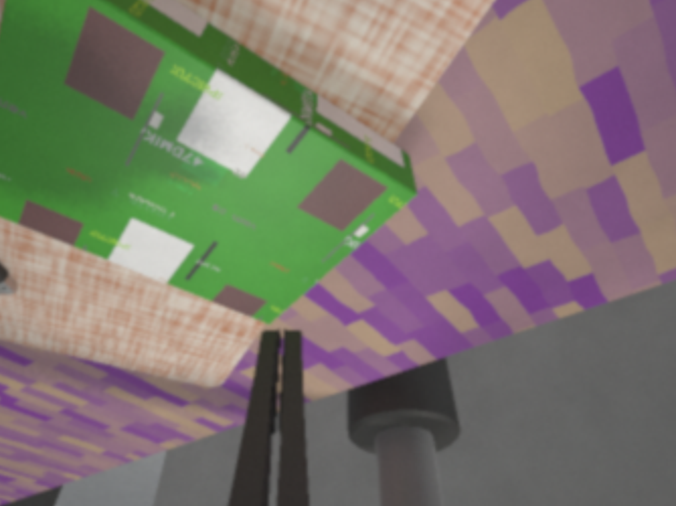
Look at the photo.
Q1. Need depth of the spot at pixel [628, 134] from the camera. (Unit: centimetres) No need to be exact.
A1. 19 cm

Q2. how far forward must the claw go to be level with the box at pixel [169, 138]
(Unit: centimetres) No need to be exact.
A2. 6 cm

Q3. Determine whether the box is positioned to the right of the gripper in the frame.
A3. Nope

Q4. Left or right: where is the spot at pixel [628, 134] relative to the jaws?
A4. Right

